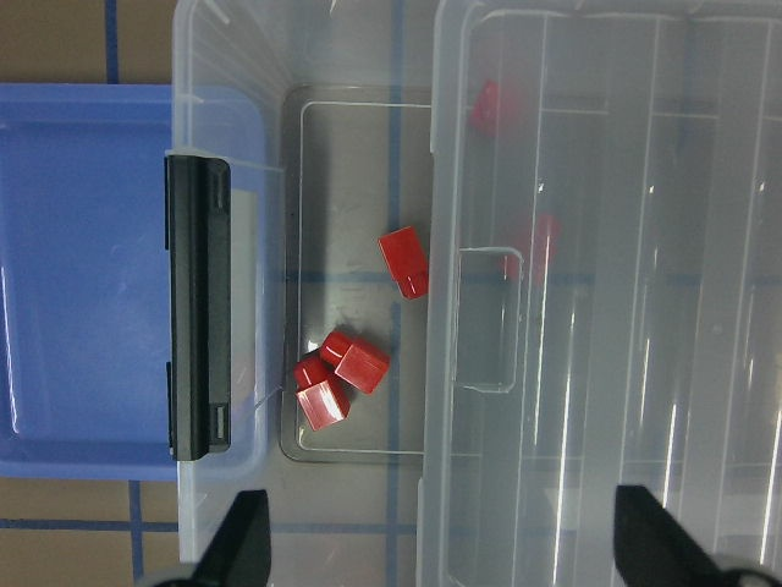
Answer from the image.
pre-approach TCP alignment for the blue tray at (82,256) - Left 0.287 m, up 0.054 m
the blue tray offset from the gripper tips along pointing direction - 0.339 m
